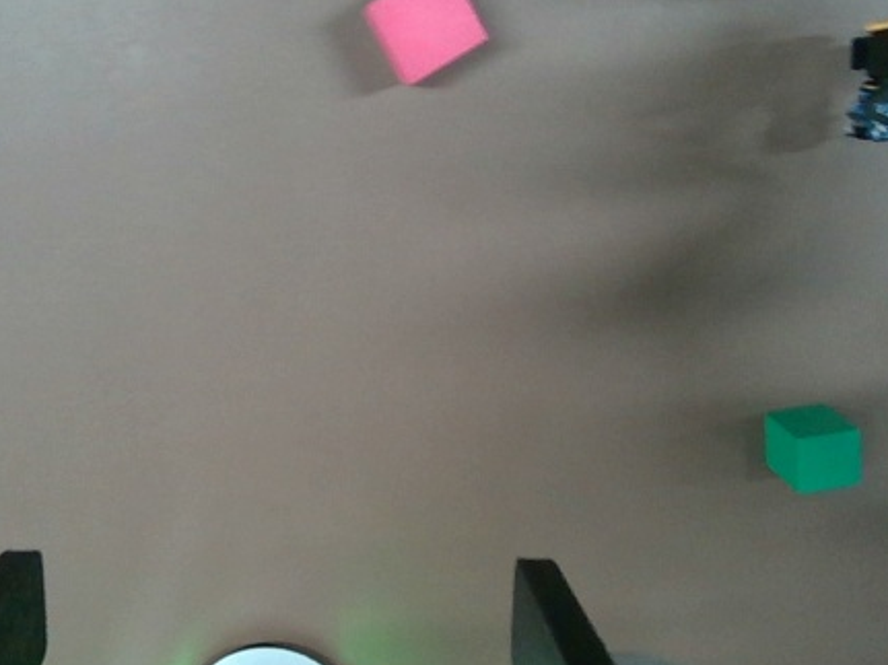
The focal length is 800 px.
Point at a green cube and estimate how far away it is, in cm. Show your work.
Pixel: (810, 441)
Edges: (812, 406), (812, 491)
Size in the image = 491 - 406 = 85 px
Real size ~ 7.1 cm
Distance = focal length * real size / size in the image = 800 * 7.1 / 85 = 66.8 cm
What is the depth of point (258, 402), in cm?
66.2
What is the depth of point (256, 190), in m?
0.615
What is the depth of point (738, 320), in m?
0.640
